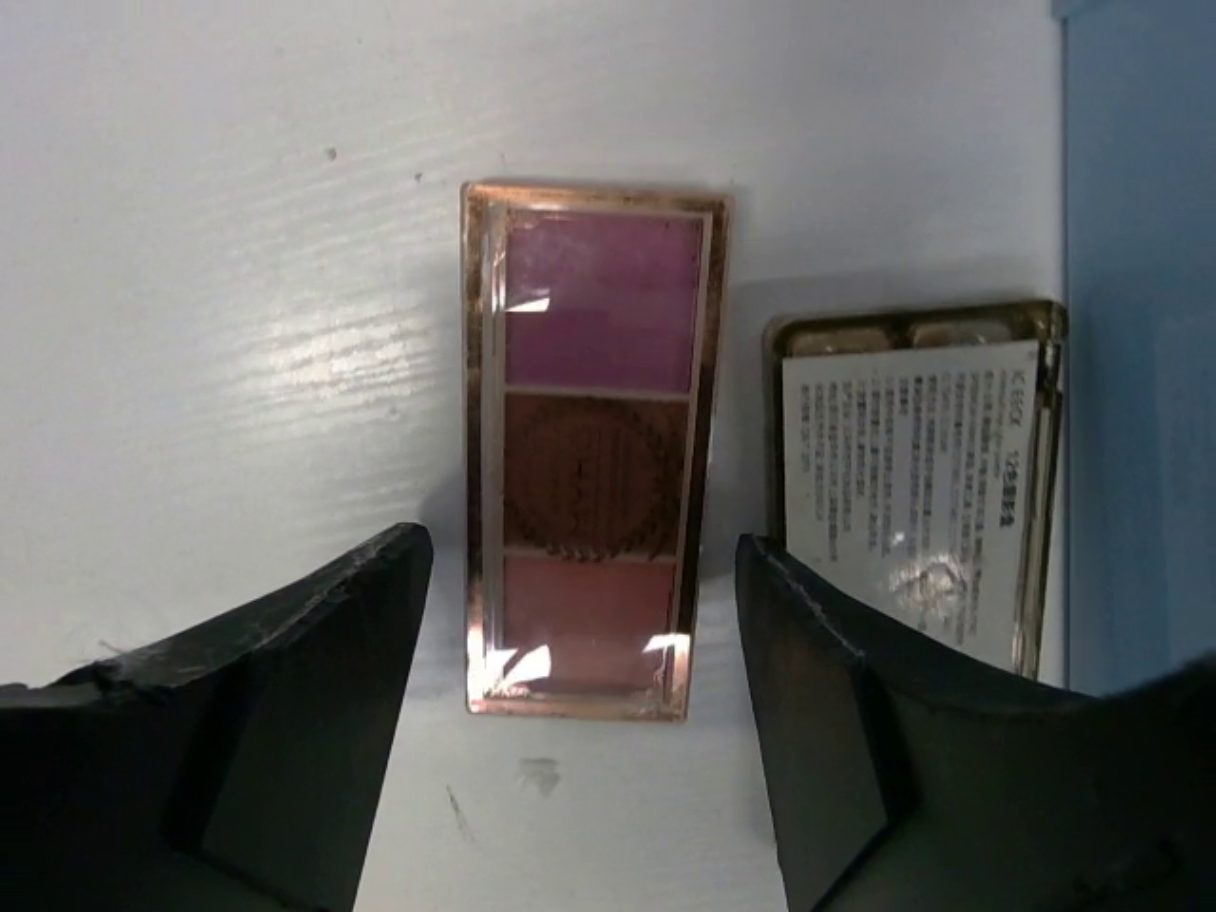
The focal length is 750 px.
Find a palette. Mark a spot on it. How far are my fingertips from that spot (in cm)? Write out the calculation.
Where the fingertips would meet: pixel (577, 546), depth ≈ 14.9 cm
Palette: pixel (593, 284), depth ≈ 13.1 cm
Forward = object depth - fingertip depth = 13.1 - 14.9 = -1.8 cm
Right of the fingertips ≈ 0.4 cm
Down from the fingertips ≈ -4.8 cm
Straight-line distance = √(forward² + right² + down²) = √((-1.8)² + 0.4² + (-4.8)²) = 5.1 cm
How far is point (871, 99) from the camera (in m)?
0.127
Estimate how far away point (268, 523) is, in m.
0.153
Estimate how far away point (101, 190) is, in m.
0.135
